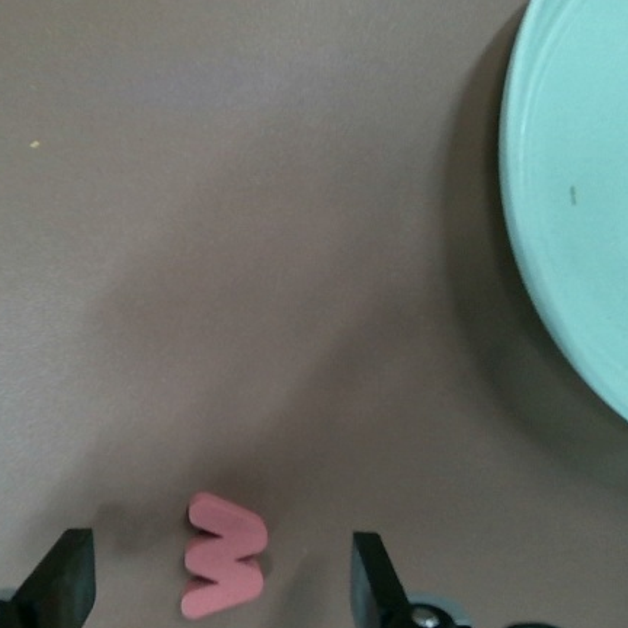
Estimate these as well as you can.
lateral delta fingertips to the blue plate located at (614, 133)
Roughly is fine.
5 inches to the right
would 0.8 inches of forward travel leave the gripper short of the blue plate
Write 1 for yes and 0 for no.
1
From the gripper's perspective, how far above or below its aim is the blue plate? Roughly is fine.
5 inches up
